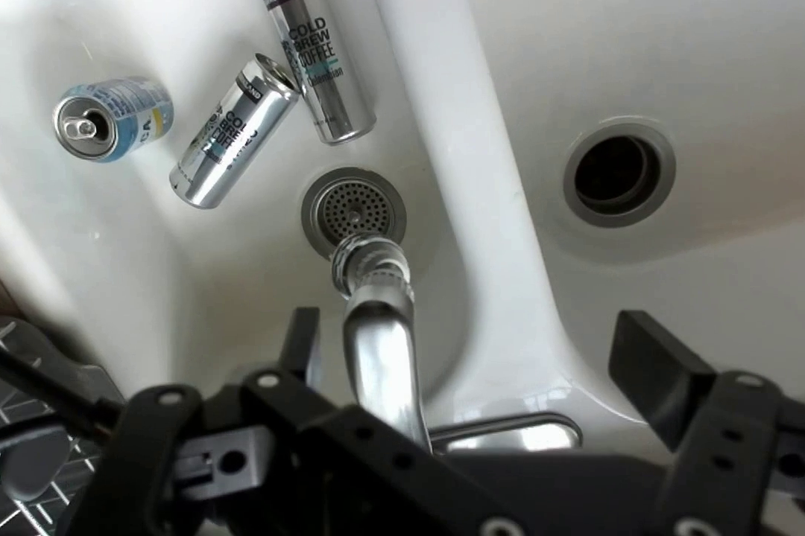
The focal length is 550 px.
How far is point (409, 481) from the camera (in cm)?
8.0
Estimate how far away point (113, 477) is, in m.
0.087
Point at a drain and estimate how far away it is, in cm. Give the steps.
Pixel: (351, 199)
Edge pixels: (302, 220), (401, 198)
Apparent size = √((401 − 302)² + (220 − 198)²) = 101 px
Physical size ≈ 11.2 cm
Depth = focal length × physical size ÷ apparent size = 550 × 11.2 ÷ 101 = 61.0 cm
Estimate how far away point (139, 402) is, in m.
0.106
